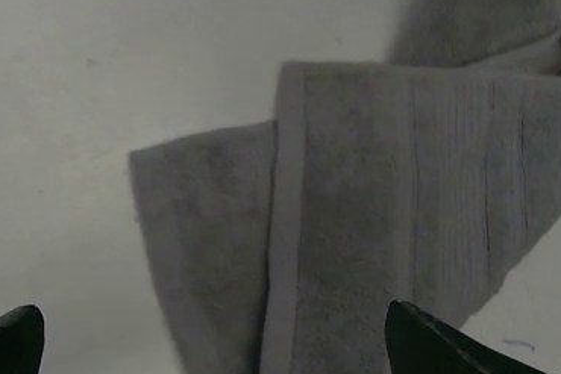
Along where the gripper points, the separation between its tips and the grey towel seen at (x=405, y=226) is 12 centimeters.
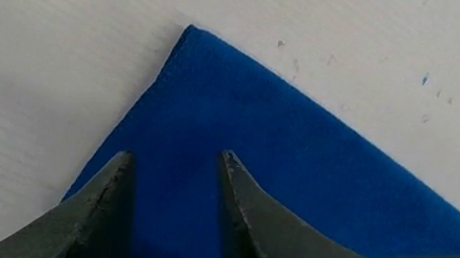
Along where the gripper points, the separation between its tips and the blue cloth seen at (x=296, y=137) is 5 centimeters.
